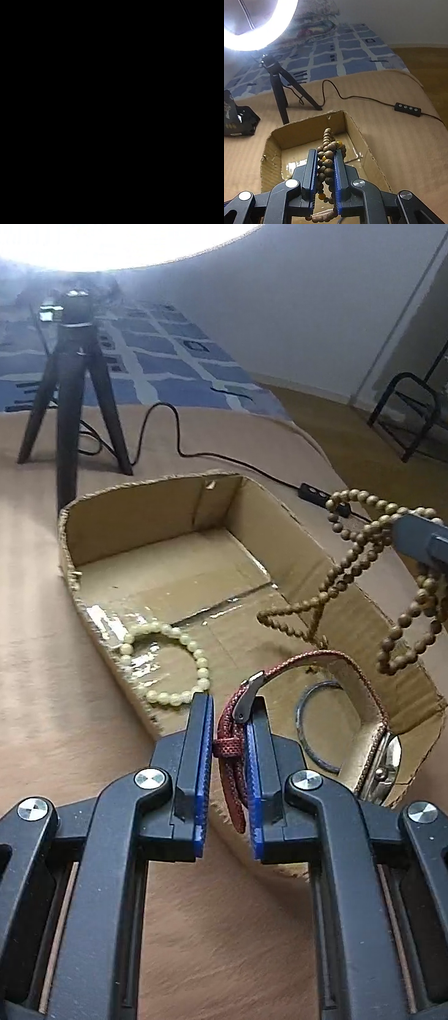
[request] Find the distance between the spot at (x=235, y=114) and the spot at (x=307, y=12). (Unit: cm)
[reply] 81.7 cm
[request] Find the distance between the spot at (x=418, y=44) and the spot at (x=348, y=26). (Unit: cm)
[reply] 85.2 cm
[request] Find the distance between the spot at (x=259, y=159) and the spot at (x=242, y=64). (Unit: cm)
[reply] 99.9 cm
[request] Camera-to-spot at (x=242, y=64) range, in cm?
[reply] 99.5 cm
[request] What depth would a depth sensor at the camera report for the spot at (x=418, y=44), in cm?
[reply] 143.9 cm
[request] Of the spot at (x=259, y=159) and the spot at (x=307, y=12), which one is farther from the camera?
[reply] the spot at (x=307, y=12)
